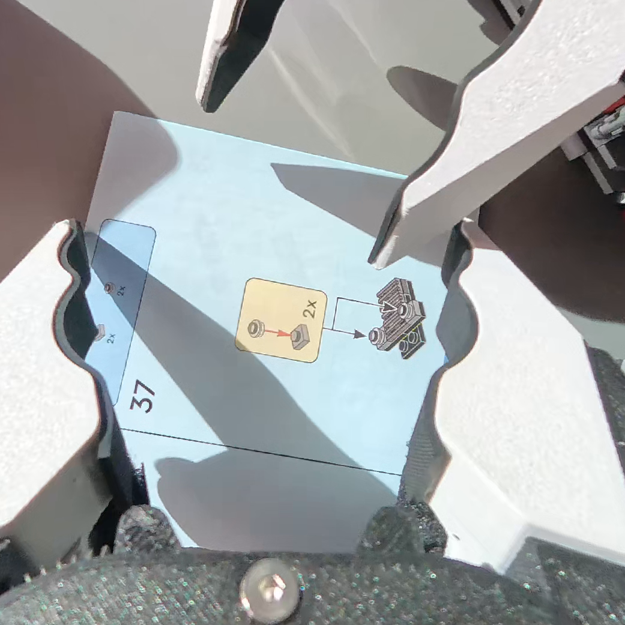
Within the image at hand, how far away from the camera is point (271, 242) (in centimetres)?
15.4

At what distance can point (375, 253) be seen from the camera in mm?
127

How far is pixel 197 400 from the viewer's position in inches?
5.75

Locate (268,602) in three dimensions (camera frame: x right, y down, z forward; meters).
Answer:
(-0.005, 0.031, 0.056)

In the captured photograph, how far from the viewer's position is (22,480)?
6.4 centimetres

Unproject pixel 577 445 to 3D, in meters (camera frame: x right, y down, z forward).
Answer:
(0.037, 0.018, 0.076)

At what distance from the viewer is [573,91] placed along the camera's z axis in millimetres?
87

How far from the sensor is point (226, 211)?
151 millimetres

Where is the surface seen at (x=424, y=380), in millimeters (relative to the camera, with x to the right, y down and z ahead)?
(34, 19, 161)

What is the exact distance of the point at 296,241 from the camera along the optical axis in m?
0.15

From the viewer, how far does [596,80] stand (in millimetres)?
85

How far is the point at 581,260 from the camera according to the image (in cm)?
17.7
